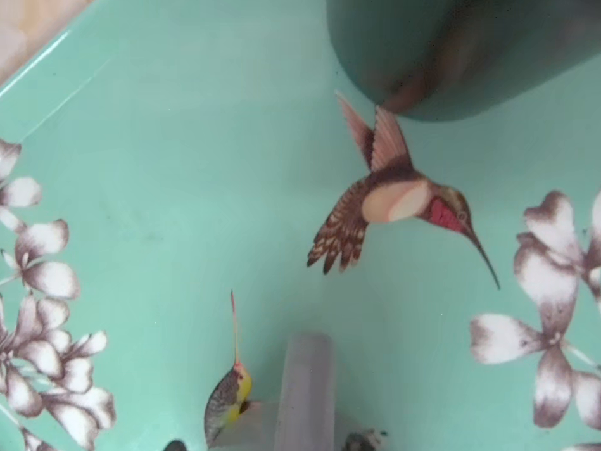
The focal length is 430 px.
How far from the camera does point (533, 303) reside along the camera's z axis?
15.8 centimetres

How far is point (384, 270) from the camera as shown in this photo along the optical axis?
0.160m

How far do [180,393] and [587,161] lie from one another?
0.168 meters

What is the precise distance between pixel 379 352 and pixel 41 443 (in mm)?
146

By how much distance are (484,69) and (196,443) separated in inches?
6.18

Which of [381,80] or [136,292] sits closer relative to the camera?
[381,80]

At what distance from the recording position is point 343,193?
158mm

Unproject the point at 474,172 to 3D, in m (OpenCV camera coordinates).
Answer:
(0.060, -0.018, 0.156)

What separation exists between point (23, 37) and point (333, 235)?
146mm

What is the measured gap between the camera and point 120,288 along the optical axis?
0.544 ft

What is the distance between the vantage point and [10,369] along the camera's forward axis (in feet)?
0.563

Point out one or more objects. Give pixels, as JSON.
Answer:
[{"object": "handle", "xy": [301, 382]}]

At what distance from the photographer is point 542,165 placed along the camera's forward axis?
6.09 inches

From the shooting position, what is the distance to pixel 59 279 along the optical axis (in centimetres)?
16.7

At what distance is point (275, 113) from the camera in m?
0.157

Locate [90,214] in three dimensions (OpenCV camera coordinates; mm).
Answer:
(-85, -4, 164)

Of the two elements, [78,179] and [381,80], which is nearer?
[381,80]

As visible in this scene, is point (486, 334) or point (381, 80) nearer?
point (381, 80)
